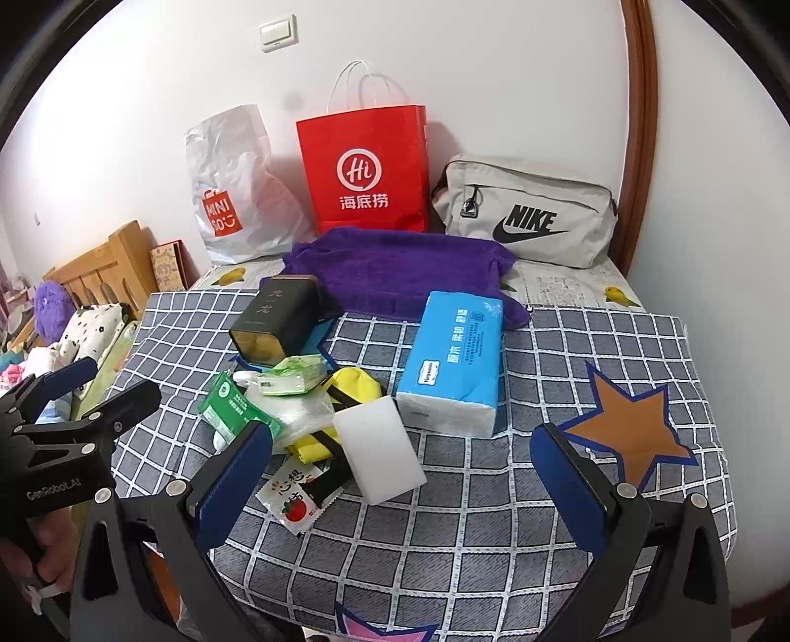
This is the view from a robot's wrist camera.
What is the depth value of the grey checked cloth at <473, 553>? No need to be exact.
7 inches

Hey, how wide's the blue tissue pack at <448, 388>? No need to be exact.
3 inches

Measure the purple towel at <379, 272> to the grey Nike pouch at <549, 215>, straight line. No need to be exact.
13 inches

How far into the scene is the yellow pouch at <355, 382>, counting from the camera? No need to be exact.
12 inches

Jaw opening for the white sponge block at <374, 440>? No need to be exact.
2 inches

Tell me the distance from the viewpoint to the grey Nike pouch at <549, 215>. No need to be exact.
18 inches

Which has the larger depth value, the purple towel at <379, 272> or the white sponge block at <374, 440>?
the purple towel

